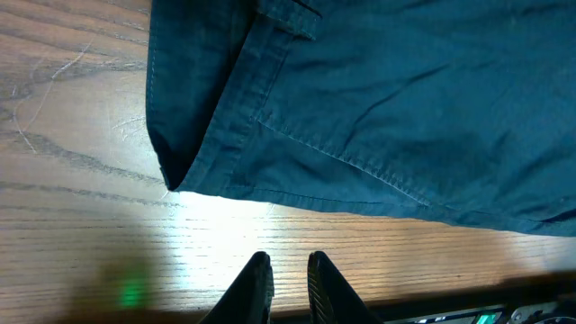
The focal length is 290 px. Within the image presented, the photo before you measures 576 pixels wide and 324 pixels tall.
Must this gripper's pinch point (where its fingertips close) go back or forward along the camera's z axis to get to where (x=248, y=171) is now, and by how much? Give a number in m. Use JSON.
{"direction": "forward", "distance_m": 0.085}

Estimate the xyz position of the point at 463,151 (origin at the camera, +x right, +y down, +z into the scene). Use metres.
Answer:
(0.135, -0.009, 0.226)

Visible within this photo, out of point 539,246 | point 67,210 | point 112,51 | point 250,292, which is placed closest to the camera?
point 250,292

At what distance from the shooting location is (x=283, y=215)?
0.220 meters

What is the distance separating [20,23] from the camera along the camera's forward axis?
0.134 metres

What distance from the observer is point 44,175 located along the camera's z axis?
16.3 cm

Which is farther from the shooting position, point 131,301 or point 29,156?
point 131,301

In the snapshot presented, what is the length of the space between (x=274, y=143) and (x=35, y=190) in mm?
139

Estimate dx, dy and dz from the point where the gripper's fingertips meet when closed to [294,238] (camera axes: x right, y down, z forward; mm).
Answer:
(4, 26, 137)

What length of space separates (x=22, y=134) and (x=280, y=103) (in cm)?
13.8

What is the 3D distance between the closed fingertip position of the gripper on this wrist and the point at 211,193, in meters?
0.091

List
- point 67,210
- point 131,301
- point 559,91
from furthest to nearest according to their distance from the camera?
1. point 559,91
2. point 131,301
3. point 67,210

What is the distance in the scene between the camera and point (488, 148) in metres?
0.235

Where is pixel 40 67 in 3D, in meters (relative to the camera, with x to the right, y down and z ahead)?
(-0.124, -0.047, 0.143)

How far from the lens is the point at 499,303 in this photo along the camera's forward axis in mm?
338

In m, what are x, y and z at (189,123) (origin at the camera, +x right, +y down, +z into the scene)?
(-0.059, -0.023, 0.170)

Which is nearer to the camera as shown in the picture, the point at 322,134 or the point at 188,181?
the point at 188,181

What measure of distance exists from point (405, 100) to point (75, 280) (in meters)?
0.253

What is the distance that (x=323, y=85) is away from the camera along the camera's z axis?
175 mm

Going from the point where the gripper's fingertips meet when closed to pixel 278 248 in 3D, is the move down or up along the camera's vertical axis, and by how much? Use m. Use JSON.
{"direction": "down", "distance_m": 0.034}

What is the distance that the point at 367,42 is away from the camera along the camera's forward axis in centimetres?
17.3

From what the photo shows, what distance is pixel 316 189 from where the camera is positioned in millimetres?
197

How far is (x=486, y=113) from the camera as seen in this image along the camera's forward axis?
0.733 ft

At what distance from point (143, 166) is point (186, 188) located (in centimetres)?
3.6

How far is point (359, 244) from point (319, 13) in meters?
0.186

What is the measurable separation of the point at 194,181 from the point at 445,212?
8.47 inches

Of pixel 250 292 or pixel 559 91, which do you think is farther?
pixel 559 91
